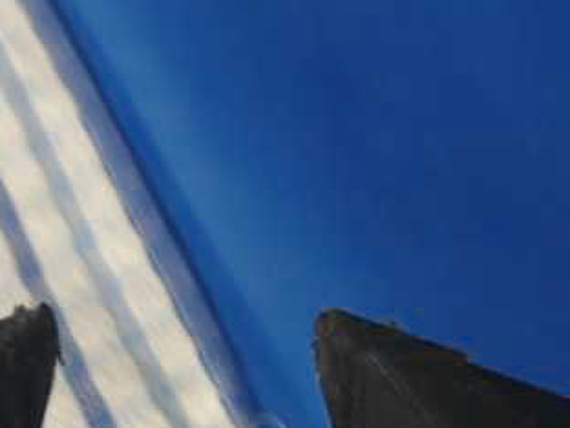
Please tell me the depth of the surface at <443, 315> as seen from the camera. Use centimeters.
27.0 centimetres
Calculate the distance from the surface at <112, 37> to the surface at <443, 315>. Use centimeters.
10.5 centimetres
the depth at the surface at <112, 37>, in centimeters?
29.2 centimetres
